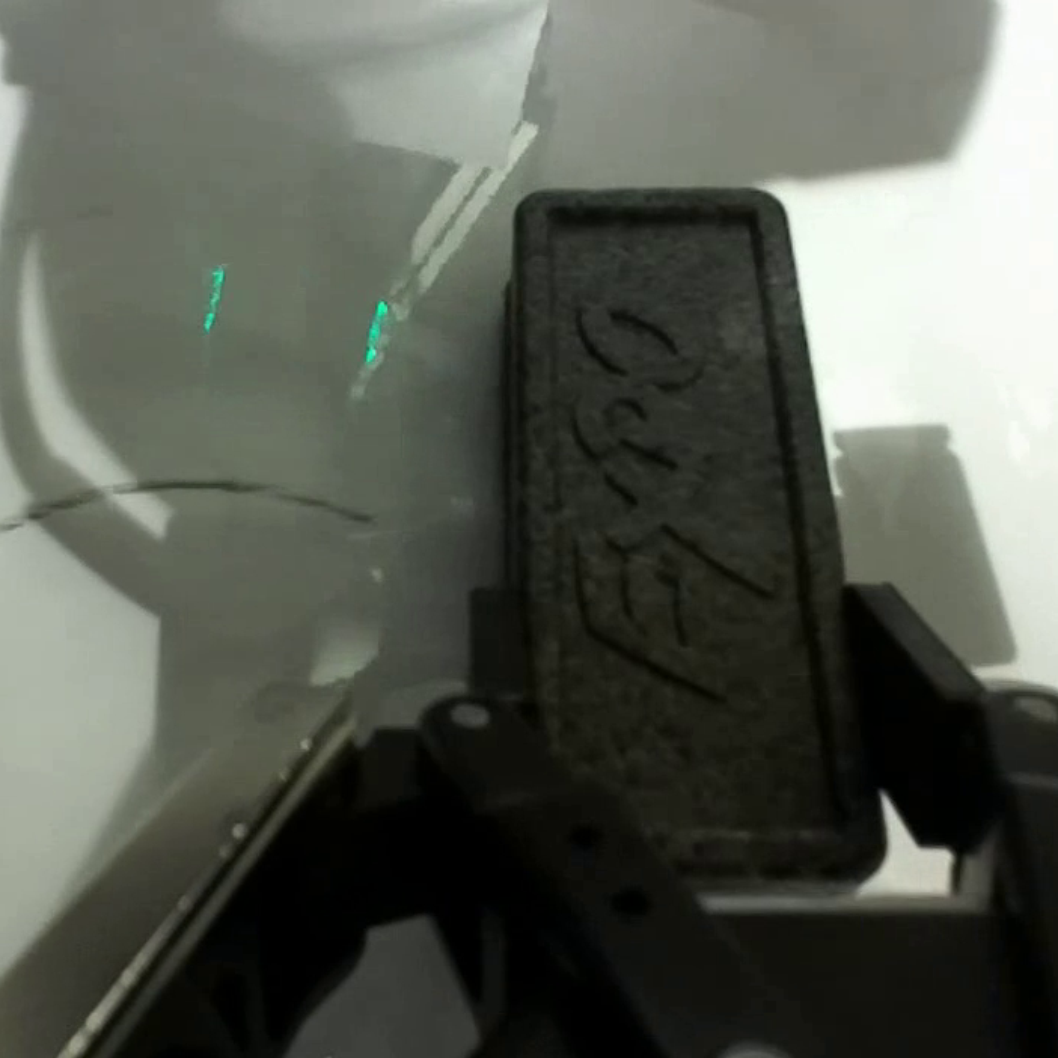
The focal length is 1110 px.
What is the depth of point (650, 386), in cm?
16.9
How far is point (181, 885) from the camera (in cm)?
9.4
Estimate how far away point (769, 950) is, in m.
0.091
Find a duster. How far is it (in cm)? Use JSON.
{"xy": [695, 528], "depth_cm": 15.8}
